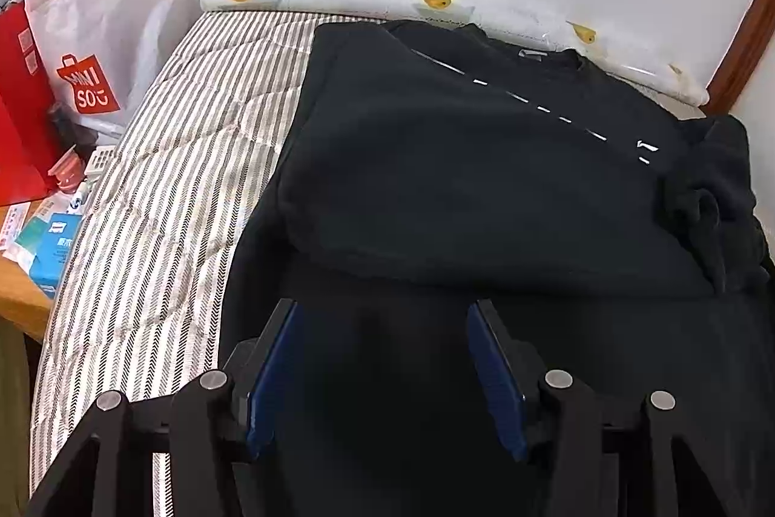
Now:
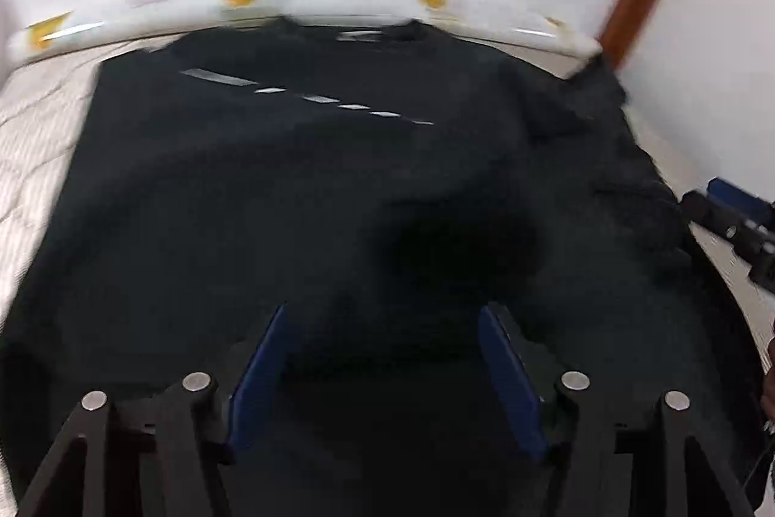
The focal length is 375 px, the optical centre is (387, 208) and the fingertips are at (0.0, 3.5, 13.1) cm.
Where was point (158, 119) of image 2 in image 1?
[396, 81]
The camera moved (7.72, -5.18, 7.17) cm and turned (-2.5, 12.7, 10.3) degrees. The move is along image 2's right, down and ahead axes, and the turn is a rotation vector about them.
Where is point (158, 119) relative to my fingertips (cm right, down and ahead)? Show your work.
Match in image 1: (396, 81)
Lens distortion: too large to triangulate
Depth by eye: about 22.2 cm
Right of the camera: about -16.0 cm
Down from the camera: about -6.2 cm
From the fingertips = (right, down, depth) - fingertips = (-16.0, -6.2, 22.2) - (0.0, 3.5, 13.1) = (-16.0, -9.7, 9.1) cm
Between the fingers? no
